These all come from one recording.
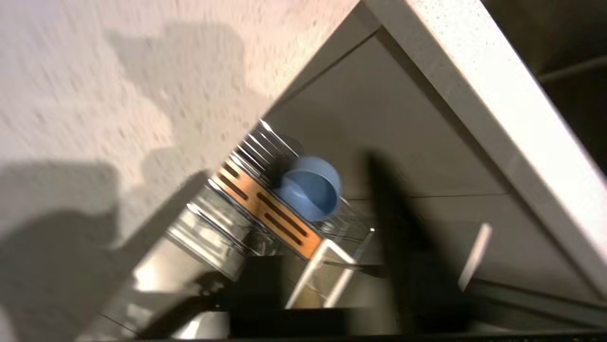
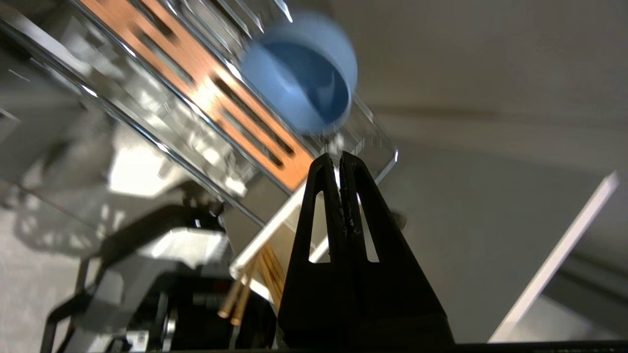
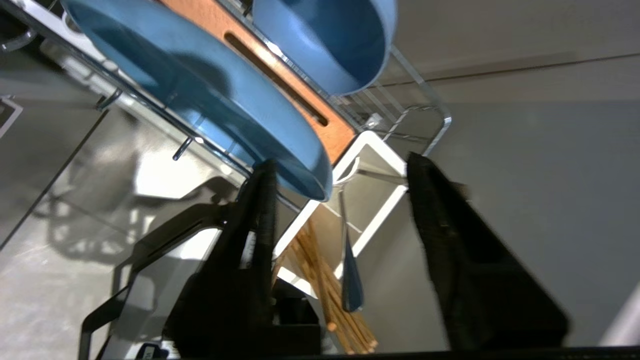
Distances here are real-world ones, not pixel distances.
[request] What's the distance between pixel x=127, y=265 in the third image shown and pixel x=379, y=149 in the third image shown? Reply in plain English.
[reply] Straight line: 78.4 cm.
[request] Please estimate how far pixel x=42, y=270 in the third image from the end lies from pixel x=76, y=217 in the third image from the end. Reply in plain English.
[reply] About 3.2 cm apart.
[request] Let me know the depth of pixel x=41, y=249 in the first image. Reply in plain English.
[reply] About 16.6 cm from the camera.
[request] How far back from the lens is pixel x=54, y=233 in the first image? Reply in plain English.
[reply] Maybe 16.8 cm.
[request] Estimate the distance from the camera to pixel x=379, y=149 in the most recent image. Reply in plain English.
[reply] Depth: 30.6 cm.
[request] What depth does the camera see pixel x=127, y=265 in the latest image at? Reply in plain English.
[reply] That's 81.9 cm.
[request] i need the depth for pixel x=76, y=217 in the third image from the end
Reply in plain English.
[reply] Approximately 17.2 cm.
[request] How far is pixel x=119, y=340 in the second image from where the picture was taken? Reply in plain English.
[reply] Pixel x=119, y=340 in the second image sits about 62.5 cm away.
